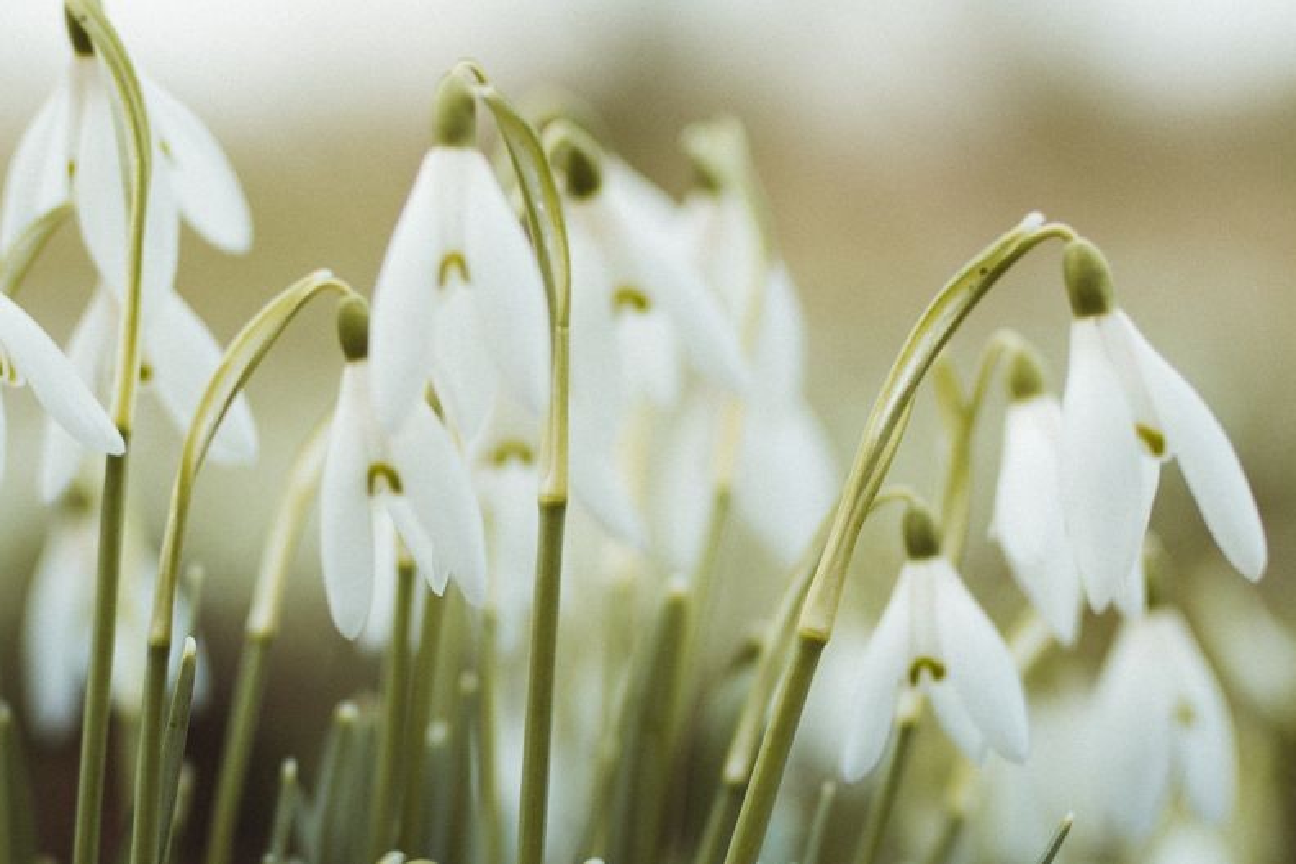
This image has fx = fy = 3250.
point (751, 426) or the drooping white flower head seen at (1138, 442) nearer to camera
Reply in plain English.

Looks like the drooping white flower head seen at (1138, 442).

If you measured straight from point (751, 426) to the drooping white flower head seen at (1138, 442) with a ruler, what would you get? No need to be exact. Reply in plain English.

Close to 0.05 m.

